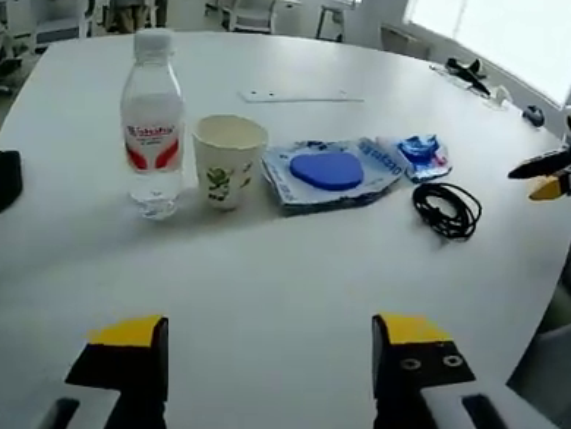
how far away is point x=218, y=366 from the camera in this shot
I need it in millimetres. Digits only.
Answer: 202
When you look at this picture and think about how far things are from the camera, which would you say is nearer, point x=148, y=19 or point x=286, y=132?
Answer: point x=286, y=132
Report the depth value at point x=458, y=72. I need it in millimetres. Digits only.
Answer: 1479
